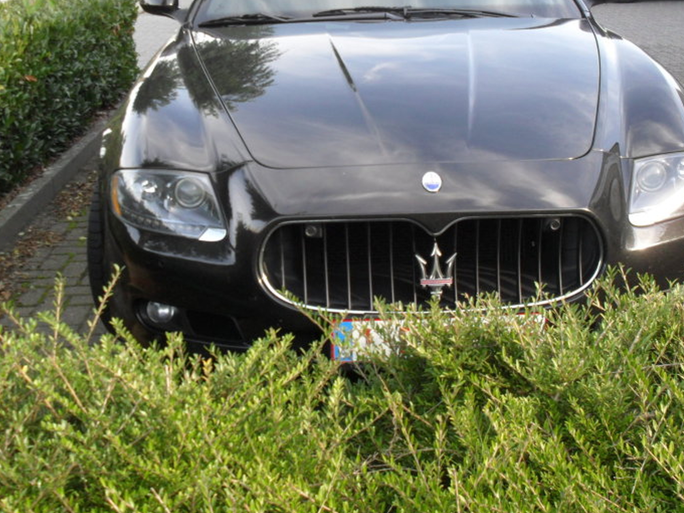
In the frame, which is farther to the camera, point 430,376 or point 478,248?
point 478,248

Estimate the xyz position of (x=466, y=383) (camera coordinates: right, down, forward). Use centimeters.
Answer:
(29, 29, 230)

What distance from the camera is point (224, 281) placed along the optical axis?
9.81ft

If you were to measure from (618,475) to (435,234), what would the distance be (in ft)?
3.62

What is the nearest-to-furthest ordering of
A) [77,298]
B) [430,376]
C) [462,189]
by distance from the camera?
[430,376]
[462,189]
[77,298]

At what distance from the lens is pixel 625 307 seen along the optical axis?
2.50m

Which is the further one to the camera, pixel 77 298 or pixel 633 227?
pixel 77 298

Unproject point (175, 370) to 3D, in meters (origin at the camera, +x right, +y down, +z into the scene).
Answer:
(-0.34, 0.24, 2.09)

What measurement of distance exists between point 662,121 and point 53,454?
2.33 meters

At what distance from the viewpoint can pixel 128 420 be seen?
6.33 feet

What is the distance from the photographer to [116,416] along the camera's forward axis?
2.01m

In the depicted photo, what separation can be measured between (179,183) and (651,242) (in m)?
1.48

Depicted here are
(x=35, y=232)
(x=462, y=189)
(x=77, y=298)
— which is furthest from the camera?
(x=35, y=232)

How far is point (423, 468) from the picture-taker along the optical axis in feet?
6.82

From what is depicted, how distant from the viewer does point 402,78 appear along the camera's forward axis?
3.51 m

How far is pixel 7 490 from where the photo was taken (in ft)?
5.93

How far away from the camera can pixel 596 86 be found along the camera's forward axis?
3.47 m

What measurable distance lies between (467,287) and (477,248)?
122 millimetres

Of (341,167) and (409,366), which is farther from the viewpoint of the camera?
(341,167)

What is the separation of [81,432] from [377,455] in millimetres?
606

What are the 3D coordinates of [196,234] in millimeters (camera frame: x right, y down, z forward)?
(-440, -69, 3043)

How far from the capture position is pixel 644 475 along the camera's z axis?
1963mm

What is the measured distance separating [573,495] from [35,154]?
16.9 ft
